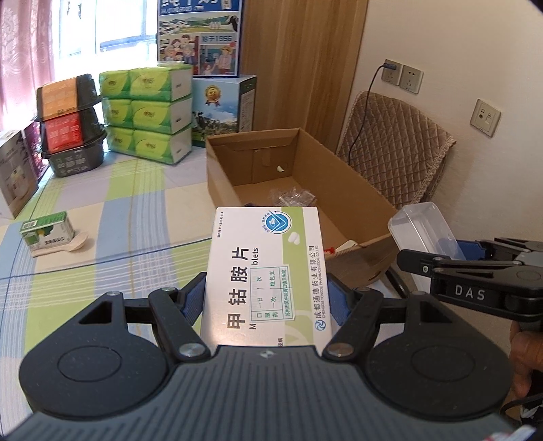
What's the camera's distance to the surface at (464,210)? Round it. 62 centimeters or so.
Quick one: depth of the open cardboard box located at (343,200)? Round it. Around 46 centimeters.
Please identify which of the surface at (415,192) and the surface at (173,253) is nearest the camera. It's the surface at (173,253).
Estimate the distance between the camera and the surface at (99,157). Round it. 57 centimeters or so.
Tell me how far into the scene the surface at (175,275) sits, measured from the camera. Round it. I'd estimate 38 centimeters.
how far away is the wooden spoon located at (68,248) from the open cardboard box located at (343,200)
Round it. Best guess: 53 centimeters.
